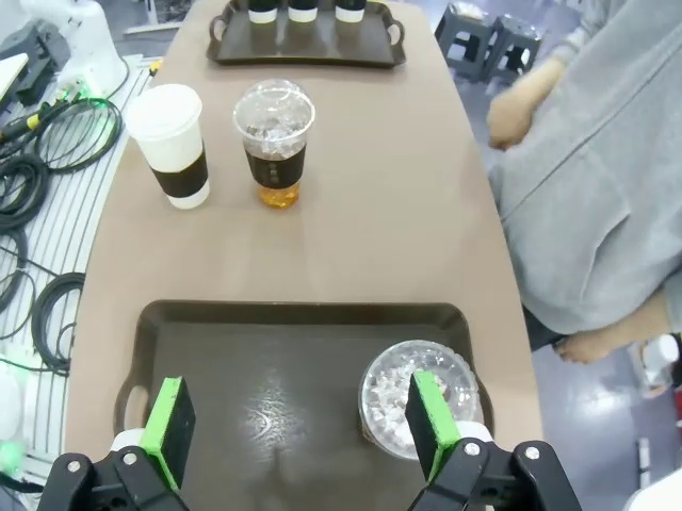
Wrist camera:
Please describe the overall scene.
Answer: A robot gripper is positioned above a table on which there are trays and several disposable cups, some of them fitted with dark sleeves. A person in casual clothing stands beside the table on the right, while coiled cables and a white piece of equipment are visible on the left.
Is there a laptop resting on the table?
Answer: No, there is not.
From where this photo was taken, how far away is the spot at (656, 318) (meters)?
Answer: 0.425 m
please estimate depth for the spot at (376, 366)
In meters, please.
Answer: 0.288 m
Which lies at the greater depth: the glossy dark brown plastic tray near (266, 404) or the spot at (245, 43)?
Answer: the spot at (245, 43)
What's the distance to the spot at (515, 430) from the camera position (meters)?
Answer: 0.418 m
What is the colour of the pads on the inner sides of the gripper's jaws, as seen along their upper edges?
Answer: The upper edges of the pads are bright green.
